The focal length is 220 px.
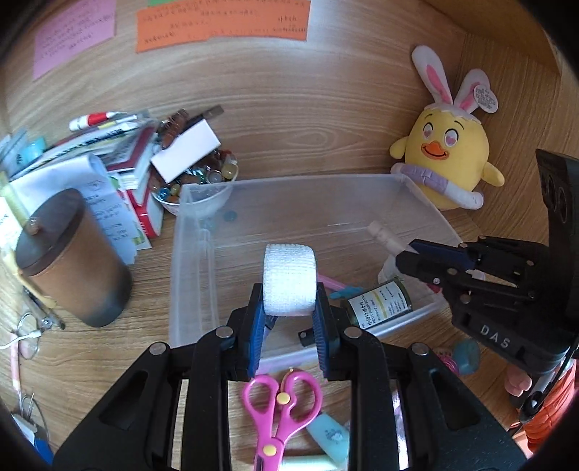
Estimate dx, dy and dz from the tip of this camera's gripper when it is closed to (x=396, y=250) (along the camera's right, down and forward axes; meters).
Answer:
(0.083, -0.022, 0.028)

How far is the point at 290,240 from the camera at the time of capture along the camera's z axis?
0.837 feet

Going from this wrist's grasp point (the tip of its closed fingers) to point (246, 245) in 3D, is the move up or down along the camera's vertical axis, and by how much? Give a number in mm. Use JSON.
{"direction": "up", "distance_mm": 22}

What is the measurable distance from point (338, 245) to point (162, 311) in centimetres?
20.6

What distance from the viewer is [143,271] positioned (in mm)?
207

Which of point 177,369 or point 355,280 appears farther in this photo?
point 355,280

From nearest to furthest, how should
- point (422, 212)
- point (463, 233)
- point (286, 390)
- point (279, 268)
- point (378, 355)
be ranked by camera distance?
point (378, 355)
point (279, 268)
point (286, 390)
point (422, 212)
point (463, 233)

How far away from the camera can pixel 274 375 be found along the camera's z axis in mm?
156

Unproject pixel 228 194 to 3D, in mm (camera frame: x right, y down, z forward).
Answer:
(-59, -38, 208)

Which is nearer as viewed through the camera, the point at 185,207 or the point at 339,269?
the point at 185,207

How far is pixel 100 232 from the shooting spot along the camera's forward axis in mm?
148

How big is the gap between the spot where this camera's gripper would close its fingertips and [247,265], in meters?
0.107

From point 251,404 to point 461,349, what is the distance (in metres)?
0.204

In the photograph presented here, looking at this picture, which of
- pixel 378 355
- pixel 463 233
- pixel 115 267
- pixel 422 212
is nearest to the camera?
pixel 378 355

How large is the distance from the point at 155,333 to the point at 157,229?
122 mm

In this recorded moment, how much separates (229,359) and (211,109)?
234mm

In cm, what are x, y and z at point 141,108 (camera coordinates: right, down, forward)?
(-18.7, -15.8, 20.0)

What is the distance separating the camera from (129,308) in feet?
0.577

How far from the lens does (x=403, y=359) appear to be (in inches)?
2.49

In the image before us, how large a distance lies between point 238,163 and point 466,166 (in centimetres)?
34.1

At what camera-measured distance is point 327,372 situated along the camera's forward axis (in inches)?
2.58

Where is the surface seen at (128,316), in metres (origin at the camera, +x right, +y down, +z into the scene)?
(-0.162, 0.083, 0.170)

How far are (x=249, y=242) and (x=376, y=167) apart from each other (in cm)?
29.3

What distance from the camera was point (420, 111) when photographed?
12.57 inches

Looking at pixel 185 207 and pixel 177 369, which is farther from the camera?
pixel 185 207

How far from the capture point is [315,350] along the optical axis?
10.6cm

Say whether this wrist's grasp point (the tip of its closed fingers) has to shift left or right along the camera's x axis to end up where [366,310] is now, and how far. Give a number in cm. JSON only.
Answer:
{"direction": "right", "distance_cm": 5.8}
